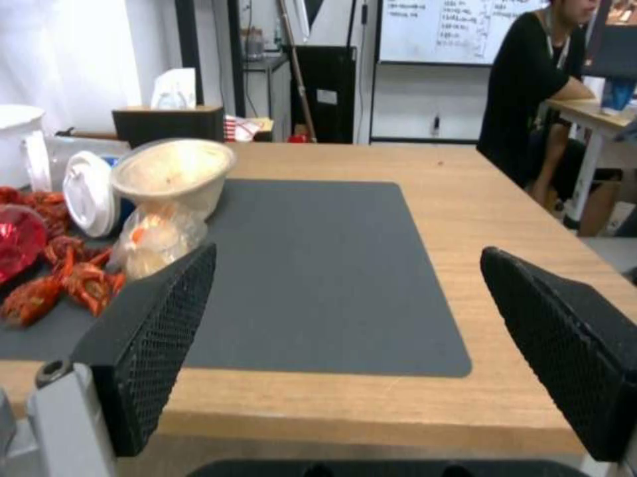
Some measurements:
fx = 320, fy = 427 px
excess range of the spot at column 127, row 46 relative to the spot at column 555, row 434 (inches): 20.6
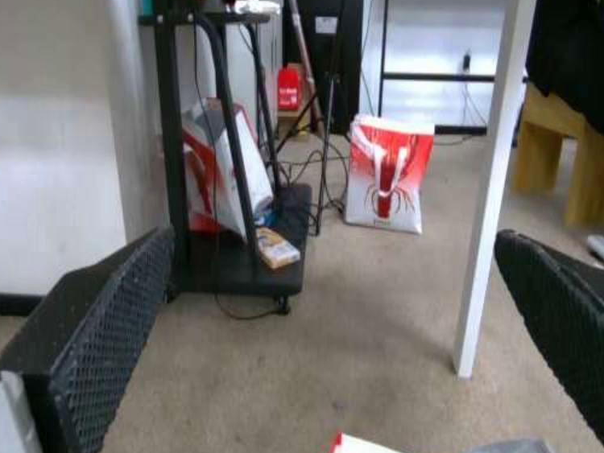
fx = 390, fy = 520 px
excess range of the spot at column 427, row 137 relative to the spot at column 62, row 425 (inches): 51.0
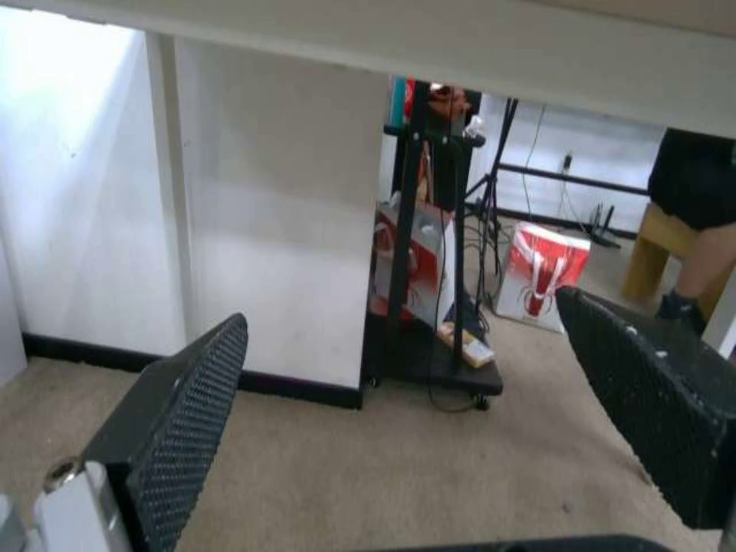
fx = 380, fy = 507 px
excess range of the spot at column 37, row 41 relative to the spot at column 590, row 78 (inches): 20.9
